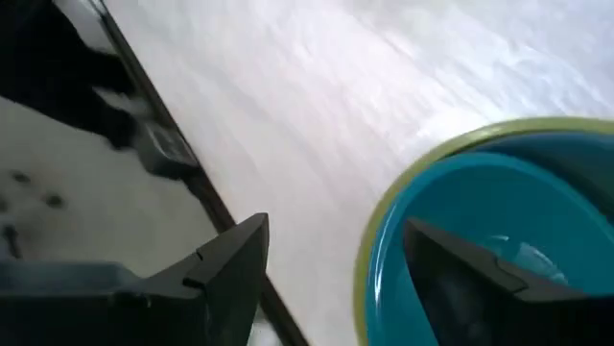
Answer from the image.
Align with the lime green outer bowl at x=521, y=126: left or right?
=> right
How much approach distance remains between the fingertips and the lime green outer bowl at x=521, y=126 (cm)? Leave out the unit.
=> 7.0
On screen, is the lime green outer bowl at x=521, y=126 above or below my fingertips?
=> above
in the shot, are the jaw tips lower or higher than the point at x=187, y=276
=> higher
